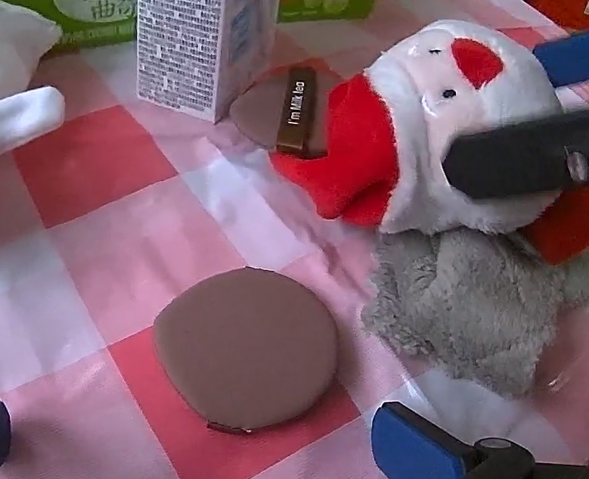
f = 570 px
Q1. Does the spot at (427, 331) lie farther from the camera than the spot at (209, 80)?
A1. no

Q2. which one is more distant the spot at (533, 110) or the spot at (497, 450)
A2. The spot at (533, 110), it's more distant.

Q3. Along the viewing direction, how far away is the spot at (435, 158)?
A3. Somewhere near 5.8 in.

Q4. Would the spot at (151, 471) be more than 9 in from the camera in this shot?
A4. no

